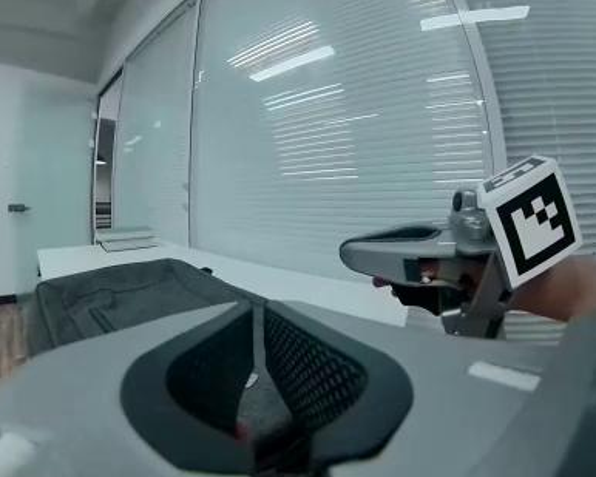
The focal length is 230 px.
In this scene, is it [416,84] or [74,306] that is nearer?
[74,306]

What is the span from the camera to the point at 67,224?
169.4 centimetres

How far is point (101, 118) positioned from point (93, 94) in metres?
0.309

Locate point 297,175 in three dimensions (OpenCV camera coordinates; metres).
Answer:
(0.000, -0.193, 0.696)

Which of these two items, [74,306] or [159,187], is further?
[159,187]

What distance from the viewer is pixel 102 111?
1734 mm

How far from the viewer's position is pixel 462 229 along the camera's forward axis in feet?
0.578

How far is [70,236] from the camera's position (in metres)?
1.739

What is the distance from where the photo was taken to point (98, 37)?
4.712 feet

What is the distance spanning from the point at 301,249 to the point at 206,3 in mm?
1313

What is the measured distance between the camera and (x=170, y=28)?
0.921m

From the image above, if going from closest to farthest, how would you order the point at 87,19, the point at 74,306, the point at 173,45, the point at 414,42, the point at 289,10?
the point at 74,306 → the point at 414,42 → the point at 289,10 → the point at 173,45 → the point at 87,19

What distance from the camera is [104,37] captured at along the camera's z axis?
1498 millimetres

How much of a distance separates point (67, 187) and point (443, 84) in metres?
2.946

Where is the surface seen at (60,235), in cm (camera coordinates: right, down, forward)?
(-235.8, 10.1, 165.5)

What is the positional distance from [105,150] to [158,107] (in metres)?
1.562

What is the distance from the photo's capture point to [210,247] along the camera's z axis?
0.936m

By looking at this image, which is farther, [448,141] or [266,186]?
[266,186]

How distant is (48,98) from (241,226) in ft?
8.684

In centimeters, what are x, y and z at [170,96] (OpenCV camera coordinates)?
(-66.3, -73.6, 95.1)

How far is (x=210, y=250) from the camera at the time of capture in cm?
93.8

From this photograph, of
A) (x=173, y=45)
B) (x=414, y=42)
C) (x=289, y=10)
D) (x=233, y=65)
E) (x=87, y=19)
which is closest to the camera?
(x=414, y=42)

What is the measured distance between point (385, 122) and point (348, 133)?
0.342 feet
